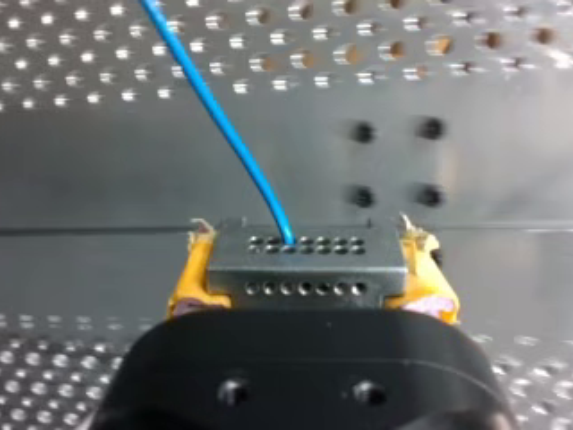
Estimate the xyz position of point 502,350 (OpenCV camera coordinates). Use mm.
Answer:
(103, 65, 254)

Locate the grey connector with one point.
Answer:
[303,269]

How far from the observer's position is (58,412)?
339 millimetres

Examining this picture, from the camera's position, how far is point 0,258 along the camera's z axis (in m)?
0.33

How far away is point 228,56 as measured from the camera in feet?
0.85

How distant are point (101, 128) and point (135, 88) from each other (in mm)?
29

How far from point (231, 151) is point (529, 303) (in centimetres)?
15.9

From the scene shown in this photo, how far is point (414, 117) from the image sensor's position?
241mm

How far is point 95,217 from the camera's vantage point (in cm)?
30.1

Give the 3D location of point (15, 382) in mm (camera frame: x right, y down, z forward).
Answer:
(-170, 105, 344)

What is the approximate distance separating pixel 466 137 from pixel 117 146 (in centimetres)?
17.5

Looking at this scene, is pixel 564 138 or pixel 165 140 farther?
pixel 165 140

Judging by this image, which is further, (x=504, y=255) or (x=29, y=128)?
(x=29, y=128)

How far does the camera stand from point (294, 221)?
10.55 inches

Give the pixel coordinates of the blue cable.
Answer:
[213, 103]

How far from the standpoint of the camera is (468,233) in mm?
246

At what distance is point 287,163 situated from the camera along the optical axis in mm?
262

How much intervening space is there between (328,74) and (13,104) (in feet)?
0.57
